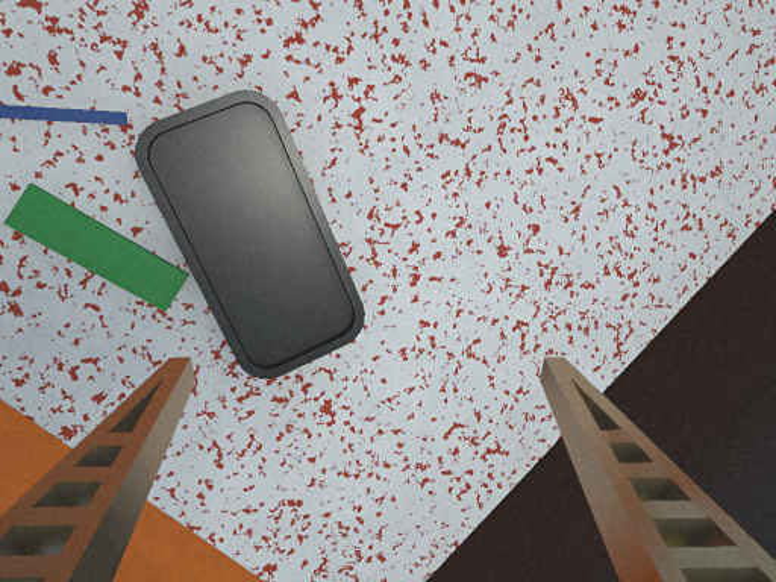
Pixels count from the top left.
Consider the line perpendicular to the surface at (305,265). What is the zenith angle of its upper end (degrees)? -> 0
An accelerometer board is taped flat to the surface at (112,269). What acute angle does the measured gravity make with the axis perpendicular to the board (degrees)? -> 0
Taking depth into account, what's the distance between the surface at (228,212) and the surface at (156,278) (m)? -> 0.076
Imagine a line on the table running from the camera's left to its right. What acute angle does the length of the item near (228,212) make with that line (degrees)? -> 68
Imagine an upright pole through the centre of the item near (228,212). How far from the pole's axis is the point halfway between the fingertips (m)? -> 0.012
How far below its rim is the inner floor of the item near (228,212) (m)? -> 0.012
